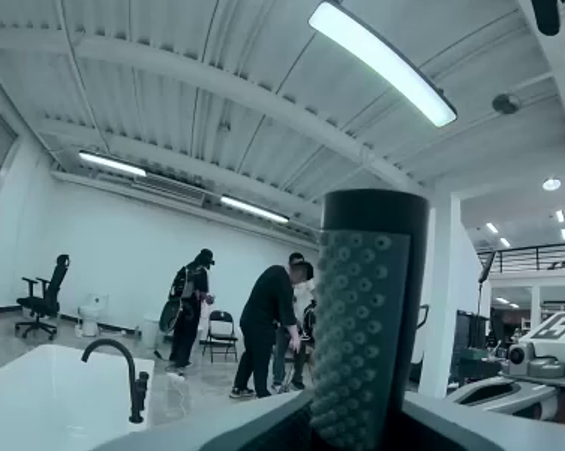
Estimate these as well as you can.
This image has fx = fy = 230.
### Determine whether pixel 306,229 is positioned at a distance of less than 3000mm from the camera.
No

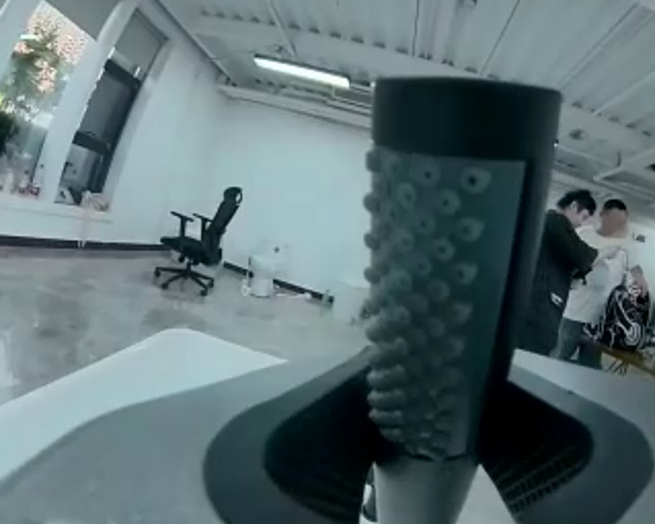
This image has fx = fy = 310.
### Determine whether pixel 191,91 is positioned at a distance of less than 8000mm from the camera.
Yes

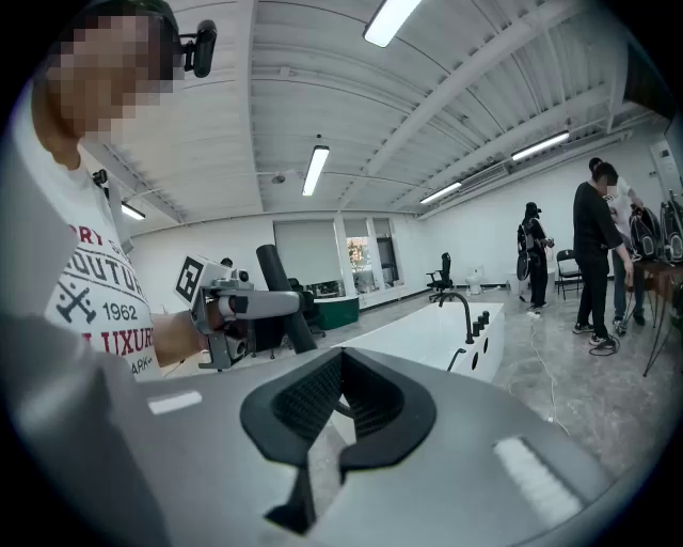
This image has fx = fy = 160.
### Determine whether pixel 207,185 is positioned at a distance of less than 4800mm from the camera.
Yes

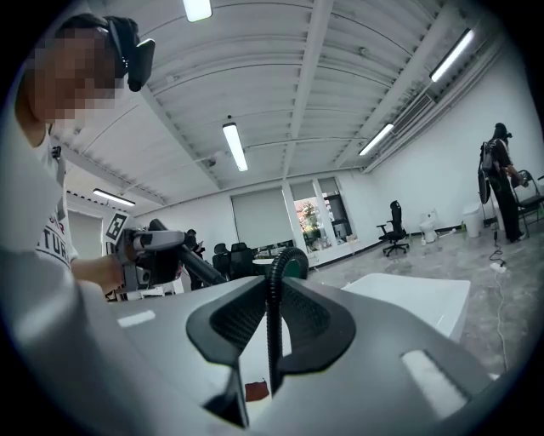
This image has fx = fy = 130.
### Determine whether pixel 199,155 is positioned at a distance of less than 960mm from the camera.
No

